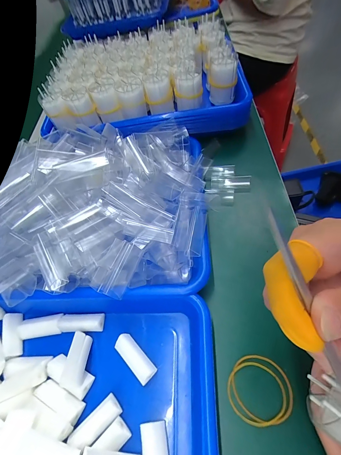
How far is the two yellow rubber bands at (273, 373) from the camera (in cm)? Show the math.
Endpoints: (259, 355), (259, 428)
True size ≈ 6.4 cm
Size in pixels = 428 - 355 = 73 px
Focal length ≈ 240 px
Distance = focal length × true size / size in pixels = 240 × 6.4 / 73 = 21.0 cm
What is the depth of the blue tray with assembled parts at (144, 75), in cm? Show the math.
Endpoints: (38, 98), (242, 69)
True size ≈ 35.9 cm
Size in pixels = √((242 - 38)² + (98 - 69)²) = 206 px
Distance = focal length × true size / size in pixels = 240 × 35.9 / 206 = 41.8 cm
